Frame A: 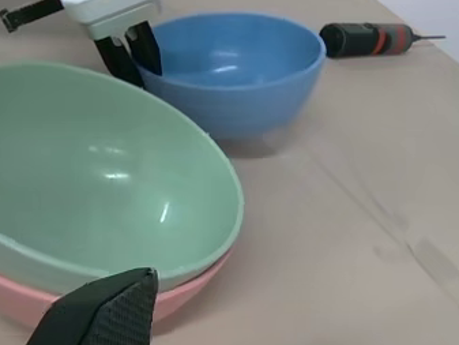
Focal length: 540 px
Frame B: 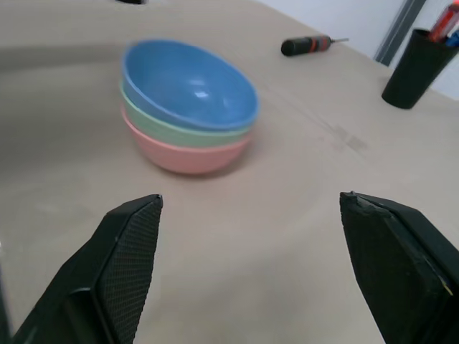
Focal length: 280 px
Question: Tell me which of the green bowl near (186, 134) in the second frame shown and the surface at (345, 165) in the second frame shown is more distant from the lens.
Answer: The surface at (345, 165) in the second frame shown.

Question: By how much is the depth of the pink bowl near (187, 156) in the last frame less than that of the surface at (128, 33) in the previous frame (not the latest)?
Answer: 0.092 metres.

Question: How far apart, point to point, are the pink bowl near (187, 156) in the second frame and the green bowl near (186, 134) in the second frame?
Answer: 0.023 metres.

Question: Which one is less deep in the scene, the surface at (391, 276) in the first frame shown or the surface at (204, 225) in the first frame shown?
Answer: The surface at (204, 225) in the first frame shown.

